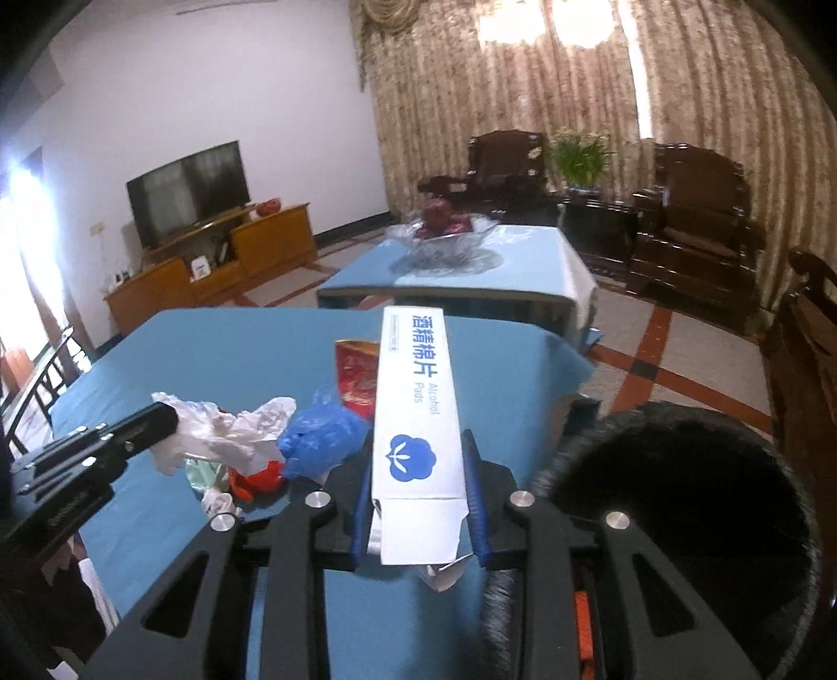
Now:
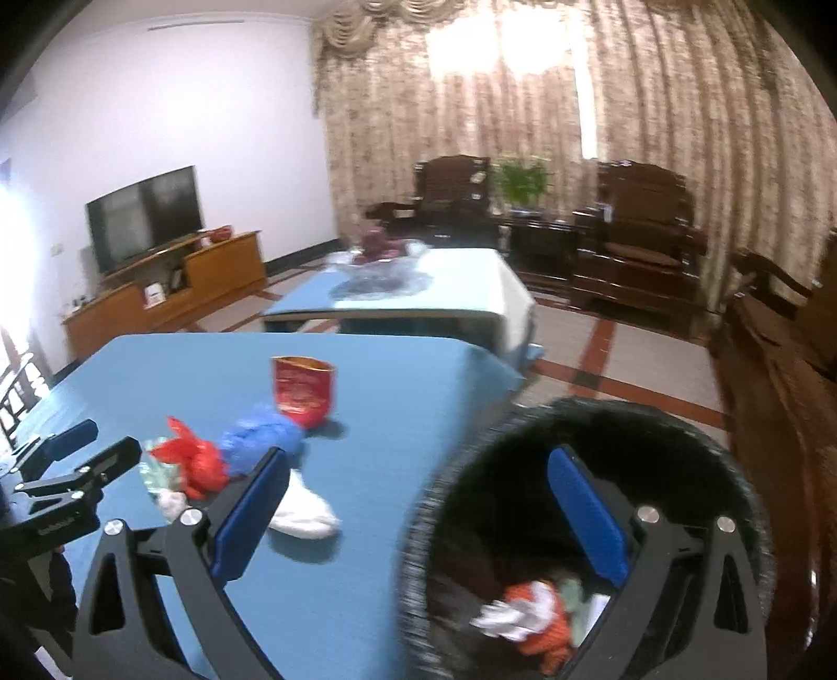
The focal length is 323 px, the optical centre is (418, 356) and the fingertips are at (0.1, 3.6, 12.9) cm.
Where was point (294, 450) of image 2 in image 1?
[361, 449]
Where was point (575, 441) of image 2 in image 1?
[661, 450]
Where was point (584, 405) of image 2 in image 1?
[669, 411]
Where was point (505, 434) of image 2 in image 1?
[598, 442]
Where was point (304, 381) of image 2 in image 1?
[370, 369]
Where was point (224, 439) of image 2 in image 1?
[280, 437]
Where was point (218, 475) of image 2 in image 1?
[274, 476]
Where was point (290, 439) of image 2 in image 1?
[358, 437]
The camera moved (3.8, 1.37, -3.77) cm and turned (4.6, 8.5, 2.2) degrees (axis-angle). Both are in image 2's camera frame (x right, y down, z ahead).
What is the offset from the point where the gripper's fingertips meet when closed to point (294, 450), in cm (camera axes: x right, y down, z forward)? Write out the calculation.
Same point in image 1: (361, 449)
Lens distortion: too large to triangulate
Depth ≈ 30.8 cm
Right of the camera ≈ -12.9 cm
Down from the camera ≈ 9.8 cm
From the fingertips = (right, down, depth) − fingertips = (-12.9, 9.8, 30.8) − (0.1, 3.6, 12.9) = (-13.0, 6.2, 17.9) cm
Between the fingers? no
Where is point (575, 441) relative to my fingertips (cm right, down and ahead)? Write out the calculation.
Same point in image 1: (661, 450)
Lens distortion: too large to triangulate
Depth ≈ 30.3 cm
Right of the camera ≈ 16.6 cm
Down from the camera ≈ 9.0 cm
From the fingertips = (right, down, depth) − fingertips = (16.6, 9.0, 30.3) − (0.1, 3.6, 12.9) = (16.5, 5.4, 17.4) cm
Between the fingers? no
